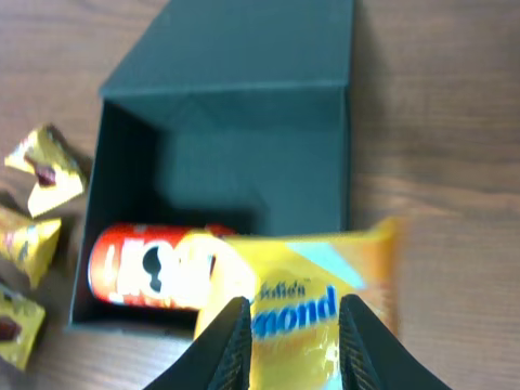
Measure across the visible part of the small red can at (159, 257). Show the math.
True size ≈ 6.1 cm
Edge pixels: (158, 307), (160, 226)
Apparent size = √((160 − 158)² + (307 − 226)²) = 81 px
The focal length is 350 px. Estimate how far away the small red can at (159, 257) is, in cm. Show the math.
Depth = focal length × true size / apparent size = 350 × 6.1 / 81 = 26.4 cm
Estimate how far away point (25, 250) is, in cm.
32.6
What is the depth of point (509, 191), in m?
0.287
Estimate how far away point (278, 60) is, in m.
0.273
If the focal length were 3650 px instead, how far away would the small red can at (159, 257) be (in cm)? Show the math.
Depth = focal length × true size / apparent size = 3650 × 6.1 / 81 = 274.9 cm
